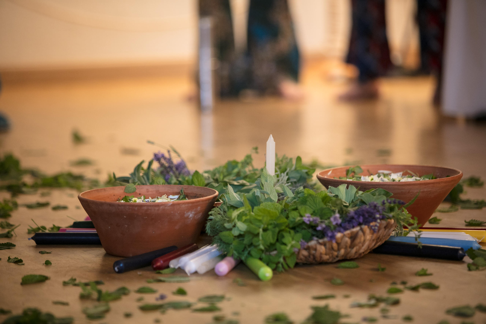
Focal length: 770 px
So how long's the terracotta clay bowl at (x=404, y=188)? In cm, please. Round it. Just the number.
22
